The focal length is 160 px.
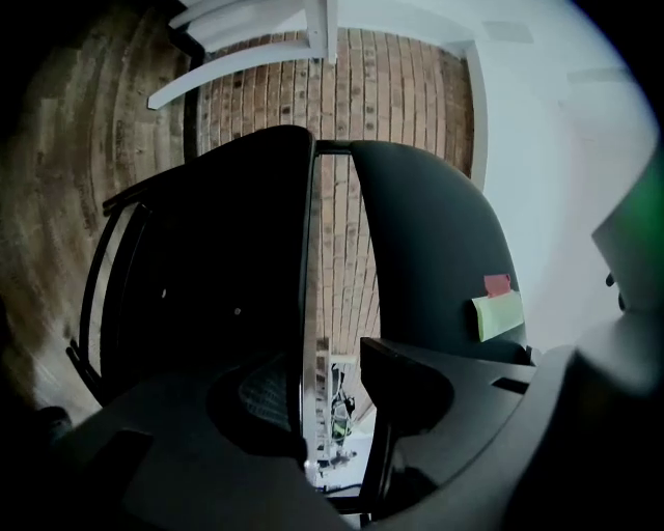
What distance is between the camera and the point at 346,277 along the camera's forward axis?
2.734 ft

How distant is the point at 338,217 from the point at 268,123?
0.514 metres

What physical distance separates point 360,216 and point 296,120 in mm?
495

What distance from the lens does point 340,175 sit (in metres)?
0.609

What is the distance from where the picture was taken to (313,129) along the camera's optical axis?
52.1 cm

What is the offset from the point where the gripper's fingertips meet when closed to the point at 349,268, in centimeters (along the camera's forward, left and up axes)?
(69.8, -9.2, 2.4)

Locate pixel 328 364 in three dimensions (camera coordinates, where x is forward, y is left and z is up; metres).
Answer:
(0.916, 0.010, -0.666)

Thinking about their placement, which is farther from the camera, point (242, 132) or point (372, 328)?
point (372, 328)

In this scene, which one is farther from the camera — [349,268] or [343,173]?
[349,268]

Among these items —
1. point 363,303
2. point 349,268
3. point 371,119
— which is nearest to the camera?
point 371,119

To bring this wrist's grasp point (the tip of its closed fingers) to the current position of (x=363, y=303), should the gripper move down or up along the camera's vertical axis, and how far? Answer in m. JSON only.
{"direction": "down", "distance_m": 0.195}

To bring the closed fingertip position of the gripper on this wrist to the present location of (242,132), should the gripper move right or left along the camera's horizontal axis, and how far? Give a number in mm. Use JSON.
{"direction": "left", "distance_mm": 387}

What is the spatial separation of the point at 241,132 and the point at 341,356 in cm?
155.5

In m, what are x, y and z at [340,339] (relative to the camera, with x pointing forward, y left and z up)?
(1.084, -0.081, -0.570)

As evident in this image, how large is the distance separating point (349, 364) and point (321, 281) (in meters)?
0.949

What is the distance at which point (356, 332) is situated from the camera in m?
1.049

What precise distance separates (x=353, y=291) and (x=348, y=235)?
0.334 meters

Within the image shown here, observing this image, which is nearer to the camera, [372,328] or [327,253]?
[327,253]

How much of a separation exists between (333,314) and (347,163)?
835 millimetres

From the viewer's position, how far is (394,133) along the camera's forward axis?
521 millimetres

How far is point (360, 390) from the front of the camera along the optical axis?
161.9 centimetres

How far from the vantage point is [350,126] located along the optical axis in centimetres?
51.5

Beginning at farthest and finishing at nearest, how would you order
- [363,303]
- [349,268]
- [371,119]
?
1. [363,303]
2. [349,268]
3. [371,119]

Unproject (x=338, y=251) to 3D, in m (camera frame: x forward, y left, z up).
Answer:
(0.765, -0.043, 0.054)

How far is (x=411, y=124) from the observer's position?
1.637ft

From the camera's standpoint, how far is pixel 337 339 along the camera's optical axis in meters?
1.083

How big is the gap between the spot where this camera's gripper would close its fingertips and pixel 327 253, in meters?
0.666
